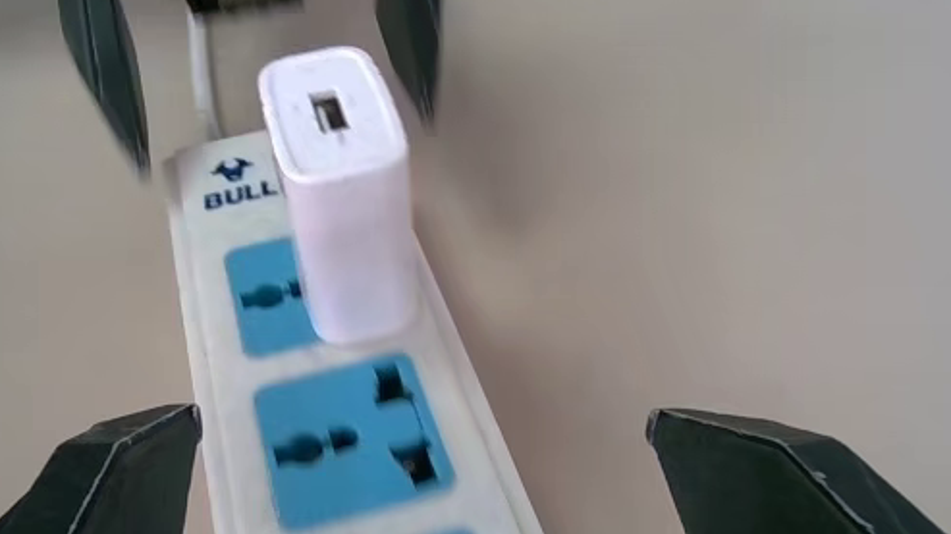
Prompt: is the white charger at [330, 116] thinner than 0.95 cm across
(A) Yes
(B) No
Response: B

Prompt: How long is the white charger at [330, 116]?
(A) 3 cm
(B) 6 cm
Response: B

